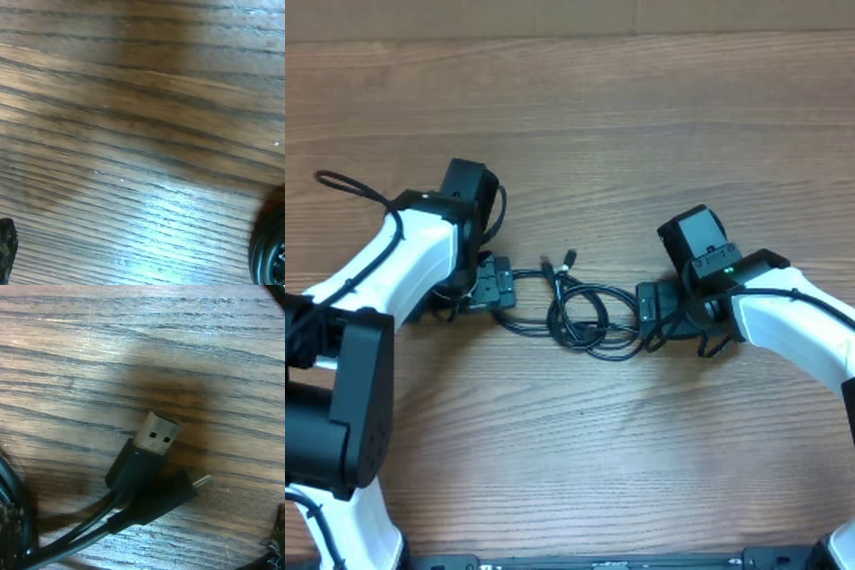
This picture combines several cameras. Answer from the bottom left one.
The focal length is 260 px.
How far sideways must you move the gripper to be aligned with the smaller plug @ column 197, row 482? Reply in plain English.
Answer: The left/right displacement of the smaller plug @ column 197, row 482 relative to the tool tip is 17 millimeters right.
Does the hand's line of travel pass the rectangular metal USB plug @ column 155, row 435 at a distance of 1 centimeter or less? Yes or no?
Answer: No.
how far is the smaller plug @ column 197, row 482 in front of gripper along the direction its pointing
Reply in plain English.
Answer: The remaining forward travel before the fingers are even with the smaller plug @ column 197, row 482 is 8 millimeters.
